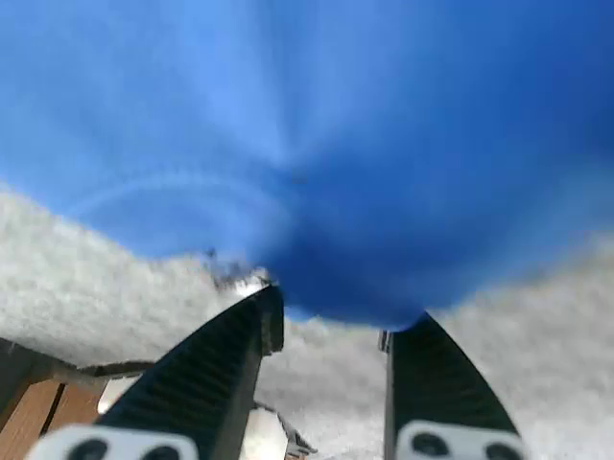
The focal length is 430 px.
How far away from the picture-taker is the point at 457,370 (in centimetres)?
9.5

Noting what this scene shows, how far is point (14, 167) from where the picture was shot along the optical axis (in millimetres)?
117

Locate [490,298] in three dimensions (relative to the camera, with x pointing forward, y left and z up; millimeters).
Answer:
(120, -48, -19)

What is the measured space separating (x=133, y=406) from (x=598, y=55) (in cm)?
10.1

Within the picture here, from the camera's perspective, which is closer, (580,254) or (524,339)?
(580,254)

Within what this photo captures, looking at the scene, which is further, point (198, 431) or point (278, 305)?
point (278, 305)

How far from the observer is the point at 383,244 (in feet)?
0.35

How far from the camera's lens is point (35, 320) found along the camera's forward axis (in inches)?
7.86

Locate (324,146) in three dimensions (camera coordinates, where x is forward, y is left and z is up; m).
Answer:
(0.091, -0.002, 0.018)

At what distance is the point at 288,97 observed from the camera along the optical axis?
3.40 inches

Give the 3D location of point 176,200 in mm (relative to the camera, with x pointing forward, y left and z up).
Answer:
(114, 37, 8)

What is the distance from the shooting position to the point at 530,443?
194 millimetres

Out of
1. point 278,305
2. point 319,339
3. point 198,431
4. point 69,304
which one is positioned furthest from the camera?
point 69,304

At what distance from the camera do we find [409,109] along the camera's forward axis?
3.30 inches

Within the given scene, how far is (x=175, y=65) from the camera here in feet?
0.28

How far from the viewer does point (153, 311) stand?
168 mm

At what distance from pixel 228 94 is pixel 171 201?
0.04 metres

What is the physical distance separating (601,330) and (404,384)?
0.07 metres

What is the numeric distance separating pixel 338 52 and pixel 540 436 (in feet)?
0.61

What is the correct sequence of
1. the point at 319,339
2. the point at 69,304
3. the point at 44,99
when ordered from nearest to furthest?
the point at 44,99, the point at 319,339, the point at 69,304

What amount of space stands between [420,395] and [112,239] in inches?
3.91

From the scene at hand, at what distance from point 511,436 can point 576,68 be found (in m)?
0.06
